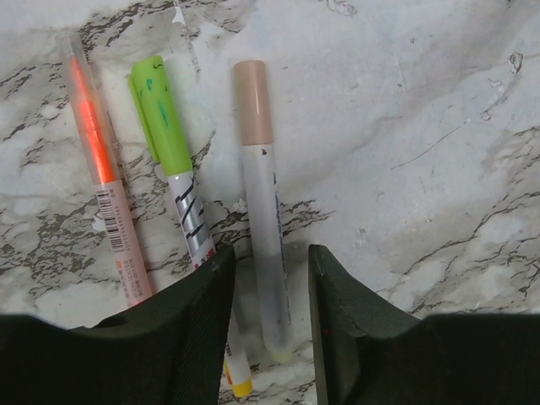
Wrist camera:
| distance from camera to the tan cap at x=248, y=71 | 14 cm |
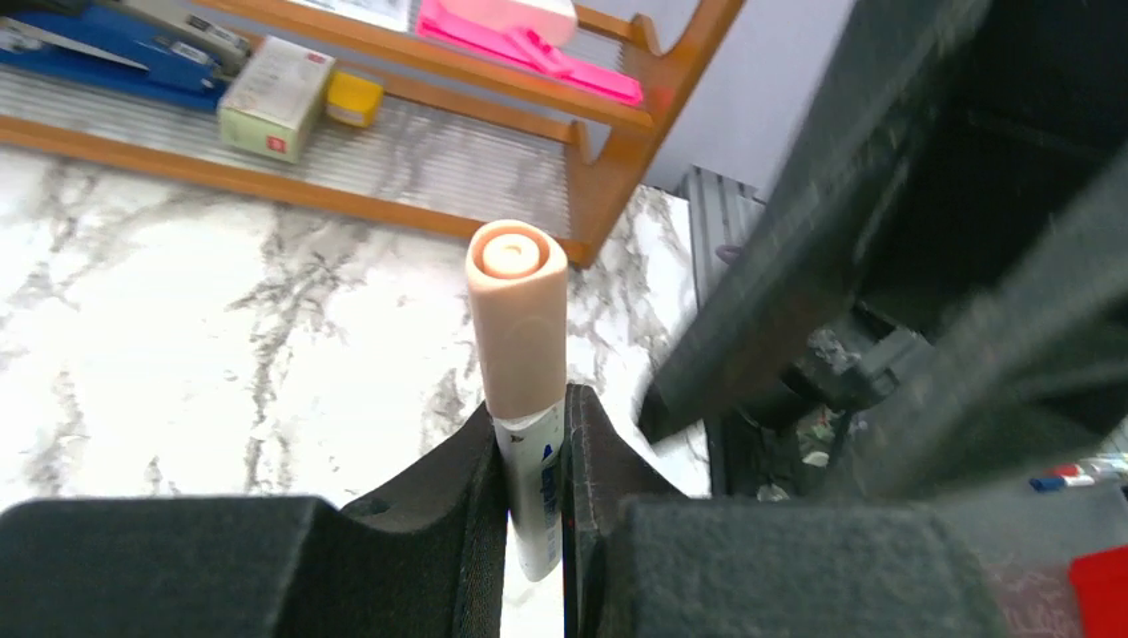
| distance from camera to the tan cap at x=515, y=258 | 7 cm |
